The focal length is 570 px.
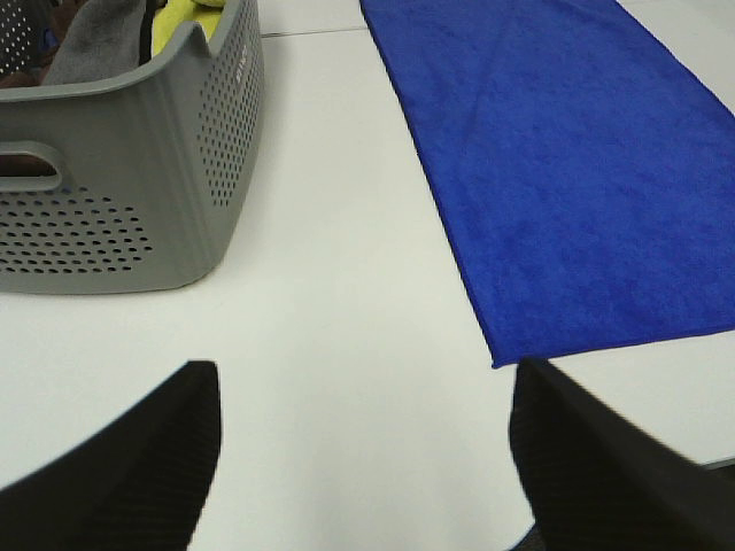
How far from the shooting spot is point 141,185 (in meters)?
0.35

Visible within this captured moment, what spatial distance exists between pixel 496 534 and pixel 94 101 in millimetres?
328

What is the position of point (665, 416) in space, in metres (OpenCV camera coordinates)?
(0.197, 0.109, 0.377)

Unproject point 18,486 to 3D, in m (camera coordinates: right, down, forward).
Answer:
(-0.044, 0.030, 0.073)

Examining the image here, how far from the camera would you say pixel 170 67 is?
32.0 centimetres

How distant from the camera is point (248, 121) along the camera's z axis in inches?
19.90

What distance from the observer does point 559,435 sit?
0.10 m

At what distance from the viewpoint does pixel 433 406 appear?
1.247ft

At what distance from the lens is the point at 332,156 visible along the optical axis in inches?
21.45

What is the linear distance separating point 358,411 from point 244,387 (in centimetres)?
8.1

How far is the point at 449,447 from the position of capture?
362 mm

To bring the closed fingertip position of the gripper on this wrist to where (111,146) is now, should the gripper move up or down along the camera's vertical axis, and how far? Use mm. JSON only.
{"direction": "up", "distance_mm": 91}

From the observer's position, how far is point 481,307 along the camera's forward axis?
1.412ft

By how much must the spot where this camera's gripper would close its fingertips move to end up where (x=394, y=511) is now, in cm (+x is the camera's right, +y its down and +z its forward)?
(1.7, 12.3, 21.7)

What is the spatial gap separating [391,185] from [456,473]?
0.26 m

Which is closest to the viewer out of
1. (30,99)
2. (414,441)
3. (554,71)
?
(30,99)

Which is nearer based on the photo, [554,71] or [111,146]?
[111,146]

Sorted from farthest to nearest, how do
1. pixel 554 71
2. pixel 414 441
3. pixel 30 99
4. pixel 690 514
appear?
1. pixel 554 71
2. pixel 414 441
3. pixel 30 99
4. pixel 690 514

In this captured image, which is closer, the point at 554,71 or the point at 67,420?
the point at 67,420

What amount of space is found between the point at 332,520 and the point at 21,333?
266 millimetres

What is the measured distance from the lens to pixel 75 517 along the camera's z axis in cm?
6.5

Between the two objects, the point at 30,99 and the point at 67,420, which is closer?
the point at 30,99

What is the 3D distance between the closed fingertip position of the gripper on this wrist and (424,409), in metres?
0.27

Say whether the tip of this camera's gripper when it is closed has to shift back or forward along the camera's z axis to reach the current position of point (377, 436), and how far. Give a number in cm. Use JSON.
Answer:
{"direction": "forward", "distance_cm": 24.6}

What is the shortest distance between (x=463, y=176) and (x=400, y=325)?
0.17 m

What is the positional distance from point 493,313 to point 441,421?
96mm

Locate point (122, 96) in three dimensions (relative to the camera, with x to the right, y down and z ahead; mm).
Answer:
(-130, -82, 307)
